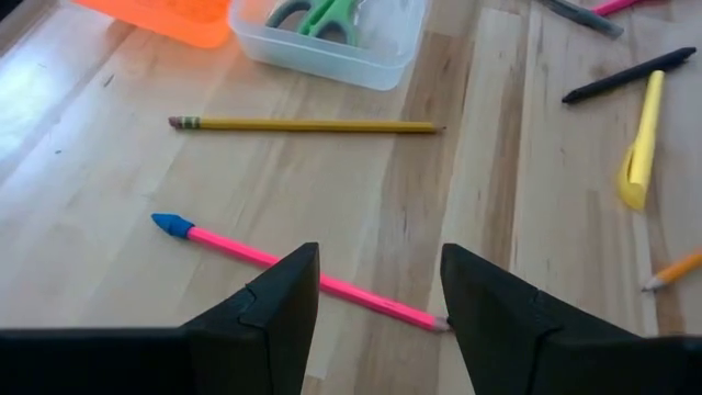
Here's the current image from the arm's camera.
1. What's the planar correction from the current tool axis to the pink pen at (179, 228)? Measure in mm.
110 mm left, 28 mm down
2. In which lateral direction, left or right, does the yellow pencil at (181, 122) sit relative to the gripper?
Left
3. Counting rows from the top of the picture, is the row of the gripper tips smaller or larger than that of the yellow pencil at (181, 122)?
Larger
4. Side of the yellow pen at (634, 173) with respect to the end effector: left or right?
Right
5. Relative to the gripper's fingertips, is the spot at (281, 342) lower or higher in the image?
Lower
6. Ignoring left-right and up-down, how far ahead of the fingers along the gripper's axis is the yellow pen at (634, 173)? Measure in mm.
135 mm
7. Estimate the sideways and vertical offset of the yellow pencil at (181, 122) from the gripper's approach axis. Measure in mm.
127 mm left, 24 mm up
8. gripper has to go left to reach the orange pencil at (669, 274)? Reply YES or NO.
NO
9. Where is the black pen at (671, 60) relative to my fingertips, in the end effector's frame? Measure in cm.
25.4 cm right, 6.5 cm up, 22.0 cm forward
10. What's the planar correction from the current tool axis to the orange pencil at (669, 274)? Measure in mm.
181 mm right, 59 mm down
